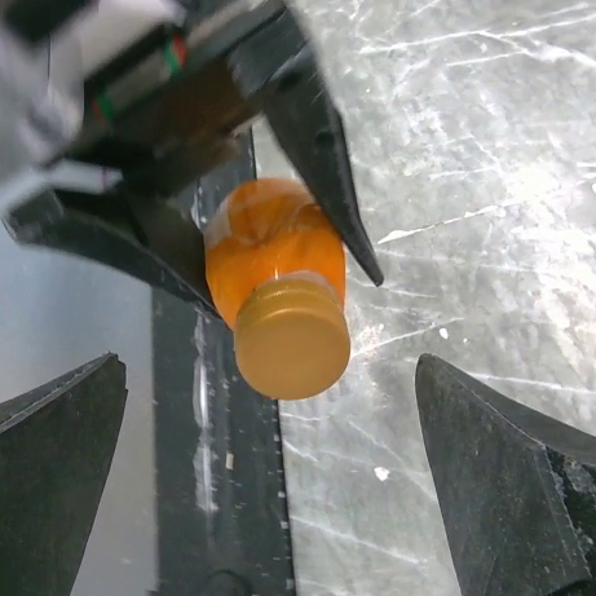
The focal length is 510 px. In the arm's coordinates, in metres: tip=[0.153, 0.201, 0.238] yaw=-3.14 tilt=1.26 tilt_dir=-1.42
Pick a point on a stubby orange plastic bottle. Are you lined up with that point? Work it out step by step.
Stubby orange plastic bottle: pixel (276, 274)
Where the gripper would land, going straight down: (311, 385)
Error right in the picture ≈ -0.010 m
Error up in the picture ≈ 0.040 m
Picture right, in the arm's axes = (cos(yaw), sin(yaw)) = (cos(-3.14), sin(-3.14)) = (-1.000, -0.002)
Picture up, in the arm's axes = (-sin(yaw), cos(yaw)) = (0.002, -1.000)
Move = error right · picture right + error up · picture up = -0.010 · (-1.000, -0.002) + 0.040 · (0.002, -1.000) = (0.010, -0.040) m
New position = tip + move = (0.153, 0.201) + (0.010, -0.040) = (0.163, 0.161) m
Distance to move = √(0.010² + (-0.040)²) = 0.041 m
Lined up (within 0.02 m)? 0.041 ≥ 0.02, so no
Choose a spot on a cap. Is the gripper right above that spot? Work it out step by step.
Cap: pixel (291, 326)
Where the gripper would land, going straight down: (311, 385)
Error right in the picture ≈ 0.000 m
Error up in the picture ≈ 0.017 m
Picture right, in the arm's axes = (cos(yaw), sin(yaw)) = (cos(-3.14), sin(-3.14)) = (-1.000, -0.002)
Picture up, in the arm's axes = (-sin(yaw), cos(yaw)) = (0.002, -1.000)
Move = error right · picture right + error up · picture up = 0.000 · (-1.000, -0.002) + 0.017 · (0.002, -1.000) = (0.000, -0.017) m
New position = tip + move = (0.153, 0.201) + (0.000, -0.017) = (0.153, 0.184) m
Distance to move = √(0.000² + (-0.017)²) = 0.017 m
Lined up (within 0.02 m)? 0.017 < 0.02, so yes
